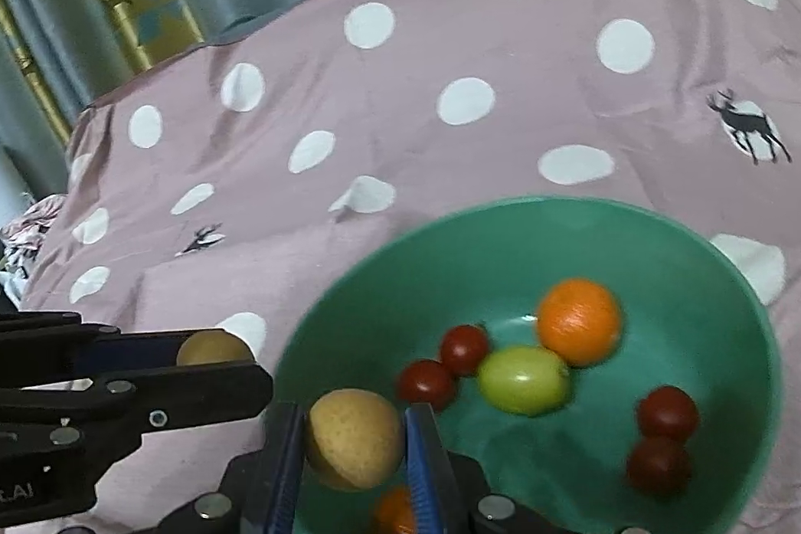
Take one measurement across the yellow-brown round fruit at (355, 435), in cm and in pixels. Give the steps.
Real size ≈ 2.6 cm
Edge pixels: (355, 388), (355, 491)
Size in pixels = 491 - 388 = 103 px
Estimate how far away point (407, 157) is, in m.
0.481
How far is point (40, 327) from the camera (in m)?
0.138
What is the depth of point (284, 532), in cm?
8.2
